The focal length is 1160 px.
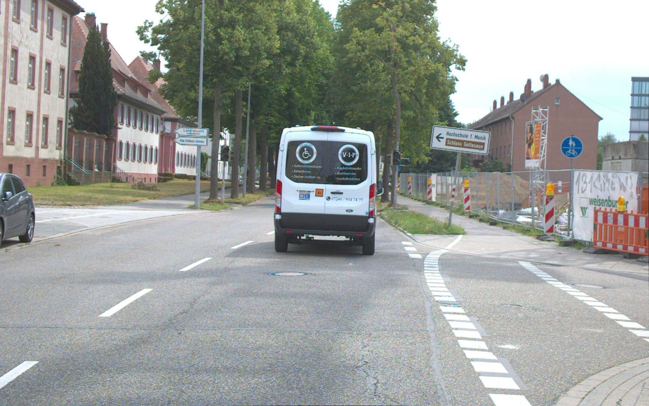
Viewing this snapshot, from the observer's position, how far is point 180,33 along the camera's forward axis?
53827 millimetres

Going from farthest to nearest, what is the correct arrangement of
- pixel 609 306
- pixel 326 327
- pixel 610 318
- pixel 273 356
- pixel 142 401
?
pixel 609 306 > pixel 610 318 > pixel 326 327 > pixel 273 356 > pixel 142 401

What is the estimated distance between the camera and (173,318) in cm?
1219

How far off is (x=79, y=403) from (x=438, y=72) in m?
54.4

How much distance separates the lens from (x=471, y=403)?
7887 millimetres

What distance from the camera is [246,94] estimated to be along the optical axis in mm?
64633

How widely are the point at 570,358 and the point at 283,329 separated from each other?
2.83 m

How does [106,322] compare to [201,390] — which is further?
[106,322]

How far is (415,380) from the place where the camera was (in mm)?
8715

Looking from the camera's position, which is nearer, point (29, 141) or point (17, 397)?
point (17, 397)

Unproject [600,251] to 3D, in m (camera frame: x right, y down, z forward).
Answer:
(6.64, 1.25, 27.64)

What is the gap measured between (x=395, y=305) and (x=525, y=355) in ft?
12.0

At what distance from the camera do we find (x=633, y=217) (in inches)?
1057

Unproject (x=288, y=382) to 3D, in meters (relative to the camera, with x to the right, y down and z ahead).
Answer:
(-0.24, 1.33, 8.43)

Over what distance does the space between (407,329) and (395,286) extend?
4.60 metres

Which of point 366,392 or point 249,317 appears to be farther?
point 249,317

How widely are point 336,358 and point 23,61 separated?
57253 mm

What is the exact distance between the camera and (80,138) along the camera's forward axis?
3069 inches

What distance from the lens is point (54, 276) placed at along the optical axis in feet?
54.6

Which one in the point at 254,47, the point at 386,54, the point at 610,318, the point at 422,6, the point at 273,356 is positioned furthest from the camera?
the point at 422,6

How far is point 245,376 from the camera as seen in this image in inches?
342

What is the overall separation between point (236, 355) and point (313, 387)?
1491mm

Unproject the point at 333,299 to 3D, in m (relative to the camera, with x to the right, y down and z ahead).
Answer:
(0.14, 1.24, 14.29)
